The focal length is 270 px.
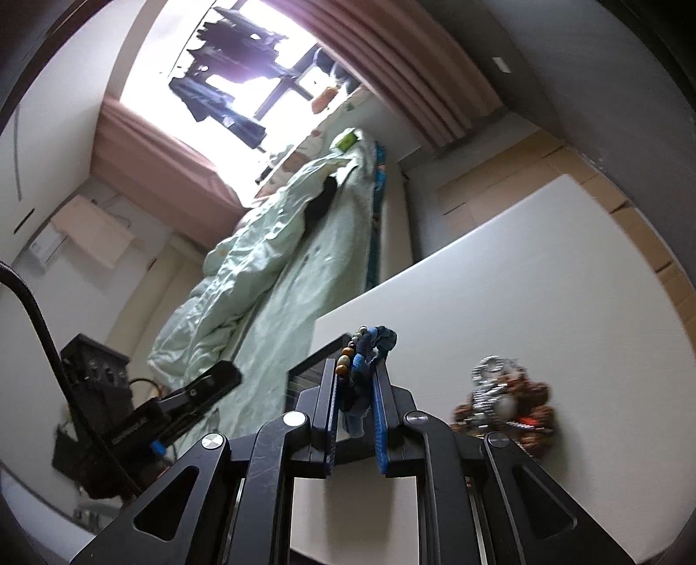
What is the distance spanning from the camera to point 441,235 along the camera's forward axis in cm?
103.4

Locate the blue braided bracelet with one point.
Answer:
(366, 352)

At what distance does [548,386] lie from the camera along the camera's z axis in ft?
0.426

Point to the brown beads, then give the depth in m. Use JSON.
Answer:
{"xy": [509, 404], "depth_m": 0.140}

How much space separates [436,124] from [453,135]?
118 millimetres

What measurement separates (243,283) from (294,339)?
1.390ft

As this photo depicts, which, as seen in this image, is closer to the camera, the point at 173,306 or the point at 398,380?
the point at 398,380

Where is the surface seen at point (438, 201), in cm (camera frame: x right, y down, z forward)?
(41.5, -46.6, 117.3)

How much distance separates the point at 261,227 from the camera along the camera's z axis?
123.2cm

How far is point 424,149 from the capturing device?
1.368 meters

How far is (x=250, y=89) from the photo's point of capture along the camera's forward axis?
186.7 cm

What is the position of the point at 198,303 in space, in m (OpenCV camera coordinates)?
(-0.808, 0.020, 1.258)

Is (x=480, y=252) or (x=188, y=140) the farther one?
(x=188, y=140)

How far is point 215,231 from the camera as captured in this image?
2033 mm

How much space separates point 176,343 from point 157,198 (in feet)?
4.782

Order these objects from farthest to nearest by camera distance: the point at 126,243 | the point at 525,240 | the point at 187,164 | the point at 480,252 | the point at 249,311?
the point at 126,243 > the point at 187,164 > the point at 249,311 > the point at 480,252 > the point at 525,240

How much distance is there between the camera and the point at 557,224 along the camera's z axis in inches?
7.60

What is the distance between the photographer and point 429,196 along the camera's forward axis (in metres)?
1.259

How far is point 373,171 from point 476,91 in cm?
85.0
